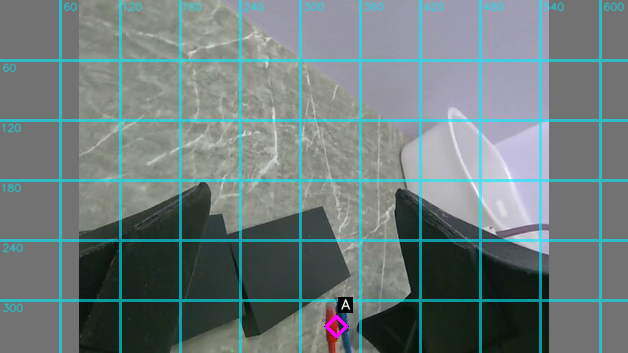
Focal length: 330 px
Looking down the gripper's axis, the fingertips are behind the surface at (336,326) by 0.8cm.
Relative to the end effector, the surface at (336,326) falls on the right.
